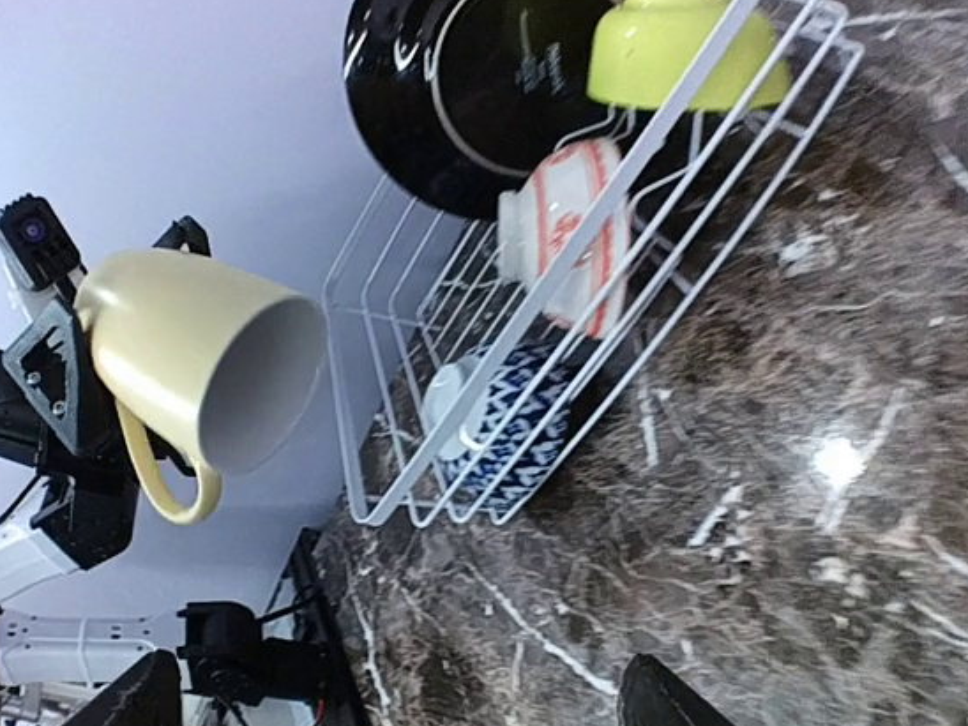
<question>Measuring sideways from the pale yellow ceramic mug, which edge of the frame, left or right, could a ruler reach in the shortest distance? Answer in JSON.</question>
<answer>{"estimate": "left"}</answer>
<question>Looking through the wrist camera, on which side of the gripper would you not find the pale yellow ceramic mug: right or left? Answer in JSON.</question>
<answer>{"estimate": "right"}</answer>
